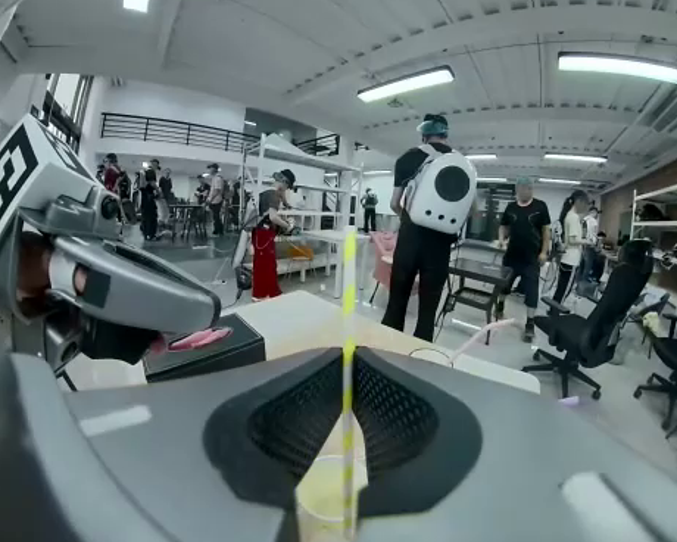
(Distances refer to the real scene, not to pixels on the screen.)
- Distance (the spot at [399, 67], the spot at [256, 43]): 1.70 meters.
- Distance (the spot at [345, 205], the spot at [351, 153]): 1.18 meters.
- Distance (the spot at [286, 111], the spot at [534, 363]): 4.86 meters.
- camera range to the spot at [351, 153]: 4.21 meters.
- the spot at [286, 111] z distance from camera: 3.36 meters.
